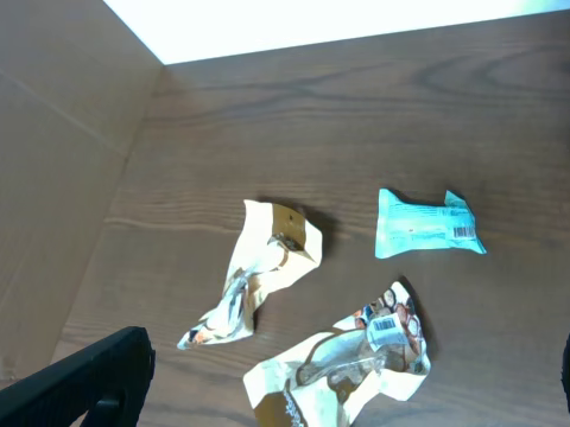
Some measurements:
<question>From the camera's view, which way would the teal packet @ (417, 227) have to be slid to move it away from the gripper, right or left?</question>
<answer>Right</answer>
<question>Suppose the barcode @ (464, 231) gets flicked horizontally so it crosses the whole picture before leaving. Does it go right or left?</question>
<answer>Left</answer>
